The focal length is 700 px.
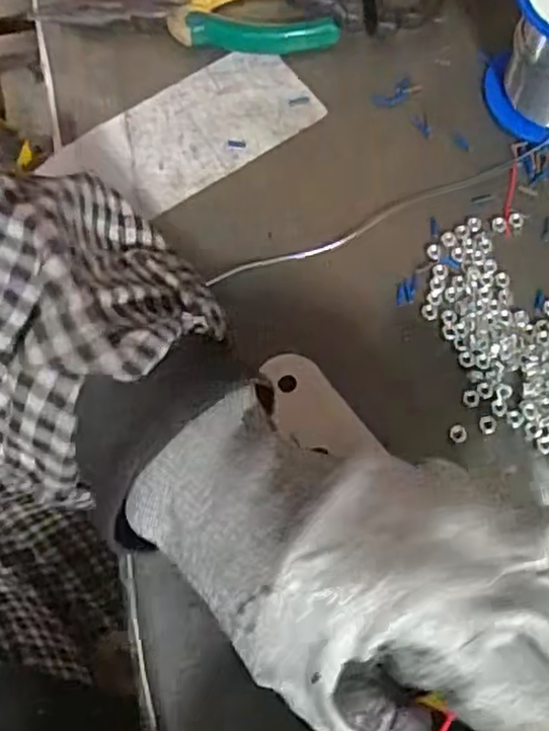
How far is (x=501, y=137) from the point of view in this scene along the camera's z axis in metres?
0.338

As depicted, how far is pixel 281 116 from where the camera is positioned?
35.2 cm

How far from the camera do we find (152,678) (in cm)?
27.8

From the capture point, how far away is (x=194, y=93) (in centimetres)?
36.2

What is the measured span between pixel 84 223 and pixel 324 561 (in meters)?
0.146

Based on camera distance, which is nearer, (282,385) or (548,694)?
(548,694)

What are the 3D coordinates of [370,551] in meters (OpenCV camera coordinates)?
(0.024, 0.046, 0.172)

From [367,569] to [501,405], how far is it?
0.151m

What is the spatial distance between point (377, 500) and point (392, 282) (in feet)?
0.515

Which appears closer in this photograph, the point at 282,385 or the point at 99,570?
the point at 282,385

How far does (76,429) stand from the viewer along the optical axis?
0.214m

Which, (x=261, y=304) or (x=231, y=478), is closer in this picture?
(x=231, y=478)

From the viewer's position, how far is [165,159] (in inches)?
13.73

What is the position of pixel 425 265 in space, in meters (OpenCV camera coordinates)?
(0.071, -0.046, 0.322)

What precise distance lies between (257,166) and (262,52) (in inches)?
2.70

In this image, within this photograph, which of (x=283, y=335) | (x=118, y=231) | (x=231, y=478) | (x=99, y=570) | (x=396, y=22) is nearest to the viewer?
(x=231, y=478)

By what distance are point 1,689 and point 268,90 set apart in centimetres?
30.5

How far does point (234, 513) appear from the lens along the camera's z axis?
19.6 cm

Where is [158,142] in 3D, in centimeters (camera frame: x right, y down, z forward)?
(-5.6, -11.0, 35.2)

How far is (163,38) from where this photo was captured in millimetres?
374

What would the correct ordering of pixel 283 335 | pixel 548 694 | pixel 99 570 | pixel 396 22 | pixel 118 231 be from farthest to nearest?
pixel 99 570 > pixel 396 22 > pixel 283 335 > pixel 118 231 > pixel 548 694

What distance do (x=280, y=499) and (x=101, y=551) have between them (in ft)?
0.894

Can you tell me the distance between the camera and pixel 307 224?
1.082 feet
